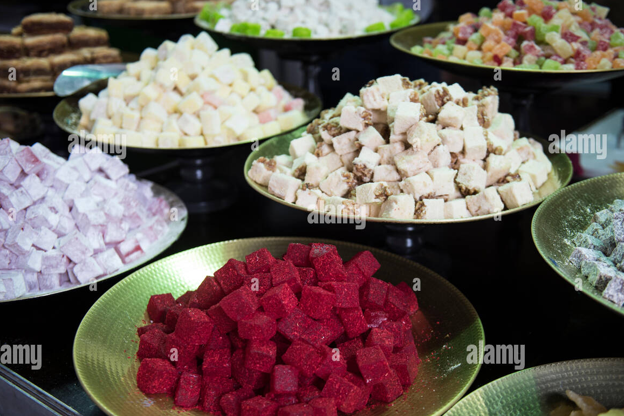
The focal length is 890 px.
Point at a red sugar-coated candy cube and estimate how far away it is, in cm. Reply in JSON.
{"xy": [342, 393], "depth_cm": 66.6}
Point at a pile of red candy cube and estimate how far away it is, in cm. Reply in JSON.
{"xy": [282, 340], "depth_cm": 70.6}
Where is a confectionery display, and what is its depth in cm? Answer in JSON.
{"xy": [409, 155], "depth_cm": 81.3}
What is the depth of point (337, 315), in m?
0.717
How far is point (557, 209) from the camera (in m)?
0.771
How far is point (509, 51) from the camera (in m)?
0.975
